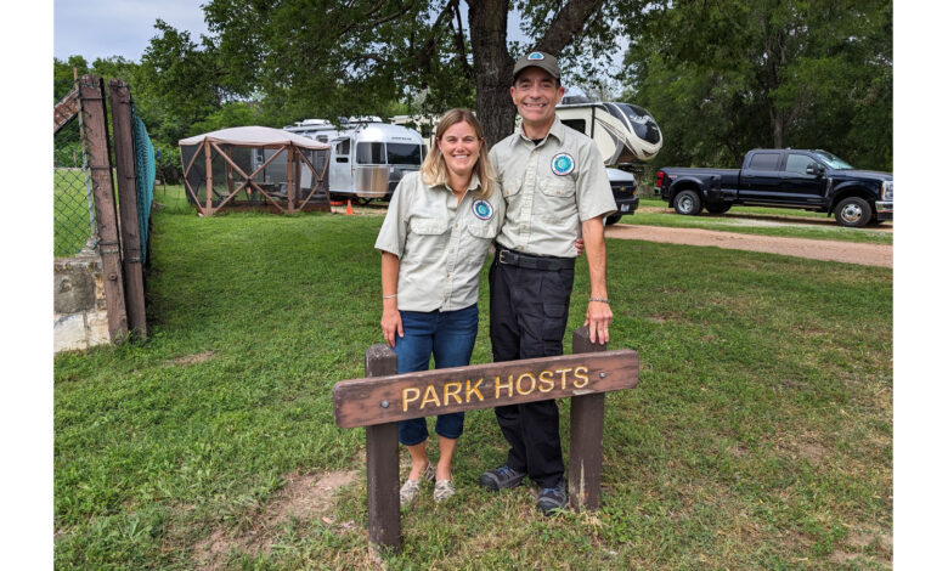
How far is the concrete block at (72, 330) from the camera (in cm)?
446.9
